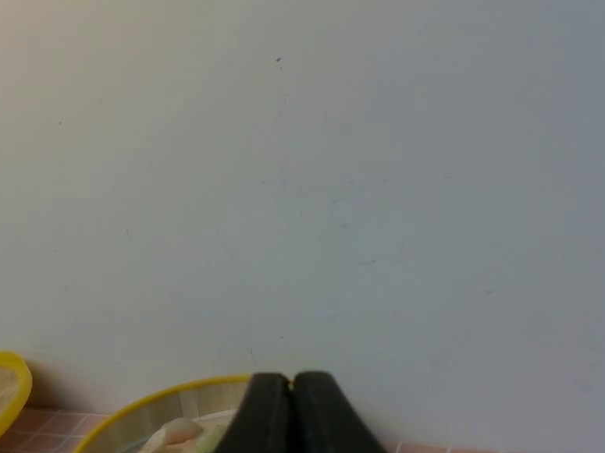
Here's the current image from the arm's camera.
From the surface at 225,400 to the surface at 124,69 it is 360 millimetres.
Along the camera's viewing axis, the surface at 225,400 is 756 millimetres out.
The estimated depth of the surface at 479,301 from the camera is 648 millimetres.
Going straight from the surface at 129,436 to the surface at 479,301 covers 367 millimetres.
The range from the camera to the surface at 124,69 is 691 millimetres.
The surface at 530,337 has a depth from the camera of 643 millimetres.
